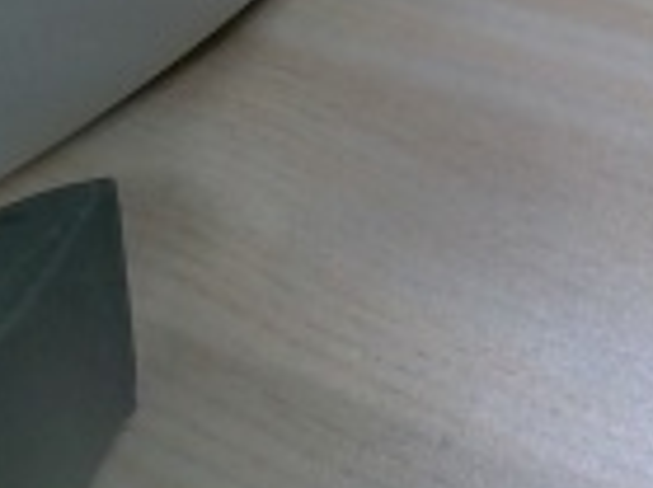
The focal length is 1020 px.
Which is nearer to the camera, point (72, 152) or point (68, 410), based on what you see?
point (68, 410)

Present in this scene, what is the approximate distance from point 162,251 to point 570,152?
0.167 feet

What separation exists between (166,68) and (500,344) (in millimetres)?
53

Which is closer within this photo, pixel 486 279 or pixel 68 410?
pixel 68 410

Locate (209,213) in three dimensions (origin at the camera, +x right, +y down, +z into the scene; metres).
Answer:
(-0.014, -0.004, 0.126)

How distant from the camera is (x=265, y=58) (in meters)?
0.133

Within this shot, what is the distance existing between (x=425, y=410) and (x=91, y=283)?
41mm

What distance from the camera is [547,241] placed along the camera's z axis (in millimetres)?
119

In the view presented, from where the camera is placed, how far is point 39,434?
0.080 m

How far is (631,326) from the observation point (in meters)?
0.114

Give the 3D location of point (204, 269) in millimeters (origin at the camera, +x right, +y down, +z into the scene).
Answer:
(-14, 3, 123)

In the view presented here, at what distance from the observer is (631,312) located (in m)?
0.114

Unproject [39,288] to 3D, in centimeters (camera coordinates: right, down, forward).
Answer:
(-2.1, 0.3, 8.0)

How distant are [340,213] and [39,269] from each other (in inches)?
1.92

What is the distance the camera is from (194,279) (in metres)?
0.123

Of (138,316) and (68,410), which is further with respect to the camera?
(138,316)

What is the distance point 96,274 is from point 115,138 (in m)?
0.036

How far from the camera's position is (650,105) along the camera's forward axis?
12.4cm

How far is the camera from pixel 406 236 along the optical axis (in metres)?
0.121

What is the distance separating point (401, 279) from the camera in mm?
120
